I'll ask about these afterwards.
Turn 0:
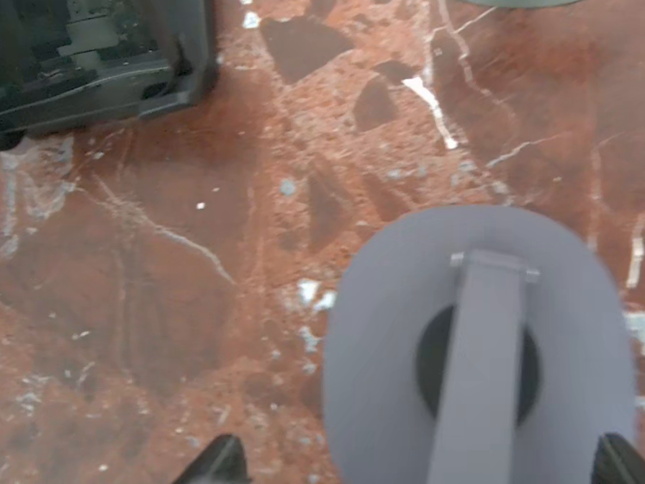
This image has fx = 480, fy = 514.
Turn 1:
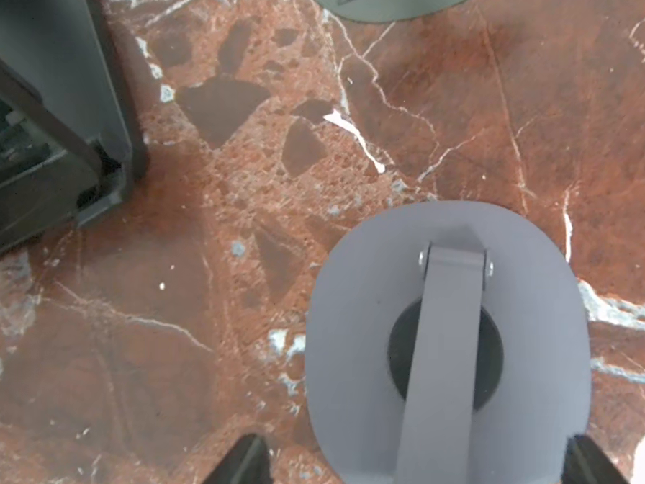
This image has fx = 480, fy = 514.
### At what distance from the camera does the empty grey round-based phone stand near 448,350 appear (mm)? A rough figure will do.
121 millimetres

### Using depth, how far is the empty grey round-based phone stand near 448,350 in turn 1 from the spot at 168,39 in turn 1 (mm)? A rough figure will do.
142 millimetres

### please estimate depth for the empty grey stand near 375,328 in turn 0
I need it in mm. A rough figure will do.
137 millimetres

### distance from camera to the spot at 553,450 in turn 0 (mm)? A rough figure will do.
119 millimetres

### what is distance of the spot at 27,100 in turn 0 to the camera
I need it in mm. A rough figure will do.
149 millimetres

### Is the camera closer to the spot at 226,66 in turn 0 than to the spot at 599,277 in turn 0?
Nope

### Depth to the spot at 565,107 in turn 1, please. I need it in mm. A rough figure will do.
138 millimetres

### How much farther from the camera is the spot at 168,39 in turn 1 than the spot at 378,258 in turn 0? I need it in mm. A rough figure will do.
42 millimetres

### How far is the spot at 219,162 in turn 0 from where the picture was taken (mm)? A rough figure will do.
161 millimetres

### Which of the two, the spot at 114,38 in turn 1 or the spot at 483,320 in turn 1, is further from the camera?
The spot at 114,38 in turn 1

